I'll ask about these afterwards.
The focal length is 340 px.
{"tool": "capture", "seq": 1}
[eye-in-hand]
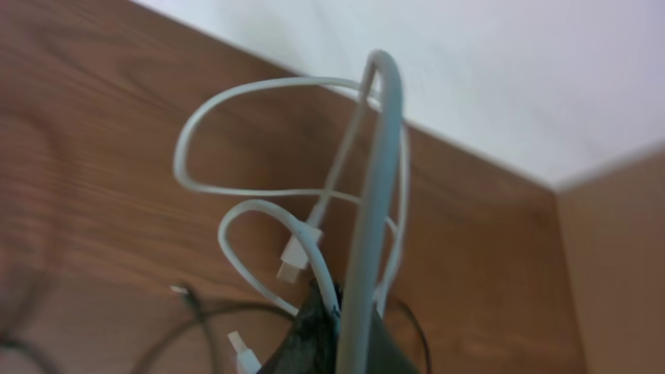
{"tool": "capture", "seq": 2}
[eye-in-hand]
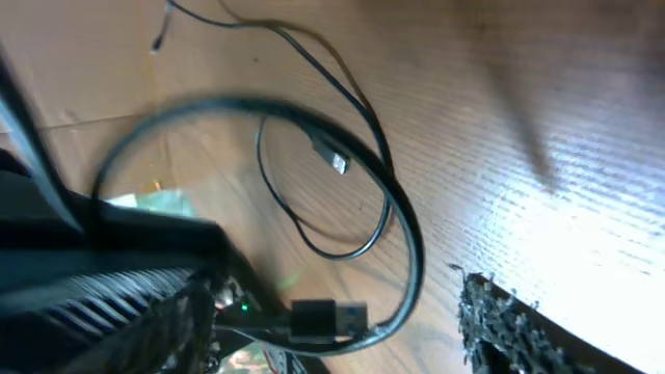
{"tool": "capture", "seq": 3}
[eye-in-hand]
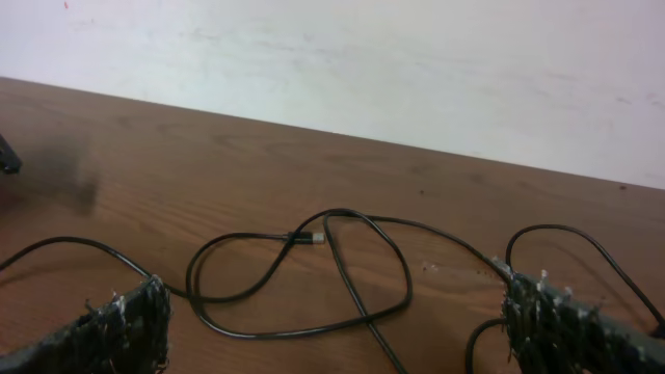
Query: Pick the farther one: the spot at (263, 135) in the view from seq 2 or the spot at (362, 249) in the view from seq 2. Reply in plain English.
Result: Between the spot at (263, 135) in the view from seq 2 and the spot at (362, 249) in the view from seq 2, the object deeper in the scene is the spot at (263, 135) in the view from seq 2.
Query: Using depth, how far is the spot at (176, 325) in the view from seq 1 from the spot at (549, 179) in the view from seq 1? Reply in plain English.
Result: From the spot at (176, 325) in the view from seq 1 to the spot at (549, 179) in the view from seq 1 it is 74.0 cm.
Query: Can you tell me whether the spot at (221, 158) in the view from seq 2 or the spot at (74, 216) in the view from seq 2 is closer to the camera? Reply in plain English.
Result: Of the spot at (221, 158) in the view from seq 2 and the spot at (74, 216) in the view from seq 2, the lower depth value goes to the spot at (74, 216) in the view from seq 2.
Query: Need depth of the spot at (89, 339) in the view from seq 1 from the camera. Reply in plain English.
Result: In camera coordinates, the spot at (89, 339) in the view from seq 1 has a depth of 30.6 cm.
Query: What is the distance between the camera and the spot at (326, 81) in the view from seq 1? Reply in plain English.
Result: The spot at (326, 81) in the view from seq 1 sits 54.7 cm from the camera.
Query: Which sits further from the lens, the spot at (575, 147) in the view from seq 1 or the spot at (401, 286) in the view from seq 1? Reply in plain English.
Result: Between the spot at (401, 286) in the view from seq 1 and the spot at (575, 147) in the view from seq 1, the greater distance from the camera belongs to the spot at (575, 147) in the view from seq 1.
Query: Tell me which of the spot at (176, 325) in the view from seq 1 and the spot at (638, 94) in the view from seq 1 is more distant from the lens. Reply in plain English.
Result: Measured from the camera, the farther of the spot at (176, 325) in the view from seq 1 and the spot at (638, 94) in the view from seq 1 is the spot at (638, 94) in the view from seq 1.
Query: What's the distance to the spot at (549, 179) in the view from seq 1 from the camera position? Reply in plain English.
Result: The depth at the spot at (549, 179) in the view from seq 1 is 71.0 cm.
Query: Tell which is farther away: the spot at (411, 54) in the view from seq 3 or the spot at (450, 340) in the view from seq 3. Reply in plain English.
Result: Between the spot at (411, 54) in the view from seq 3 and the spot at (450, 340) in the view from seq 3, the more distant from the lens is the spot at (411, 54) in the view from seq 3.
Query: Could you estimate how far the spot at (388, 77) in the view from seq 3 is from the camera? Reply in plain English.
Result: Relative to the camera, the spot at (388, 77) in the view from seq 3 sits at a depth of 55.6 cm.
